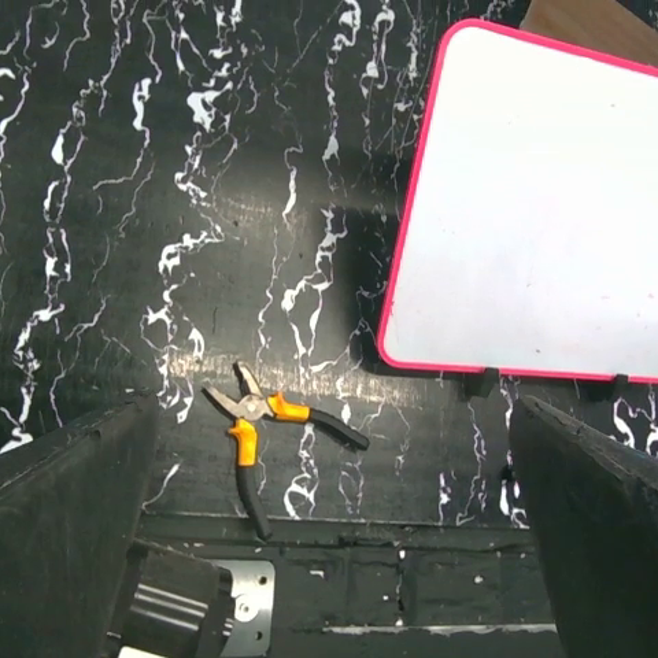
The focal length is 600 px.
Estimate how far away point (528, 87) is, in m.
0.46
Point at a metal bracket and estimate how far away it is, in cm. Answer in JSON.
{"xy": [251, 572], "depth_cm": 45.9}
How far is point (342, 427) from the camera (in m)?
0.50
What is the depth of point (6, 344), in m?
0.44
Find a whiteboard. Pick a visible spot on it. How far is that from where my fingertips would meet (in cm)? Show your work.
Where the fingertips would meet: pixel (330, 405), depth ≈ 14.9 cm
Whiteboard: pixel (595, 156), depth ≈ 49.7 cm
Ahead = object depth - fingertip depth = 49.7 - 14.9 = 34.8 cm
Right of the fingertips ≈ 21.8 cm
Down from the fingertips ≈ -16.8 cm
Straight-line distance = sqrt(ahead^2 + right^2 + down^2) = sqrt(34.8^2 + 21.8^2 + (-16.8)^2) = 44.4 cm
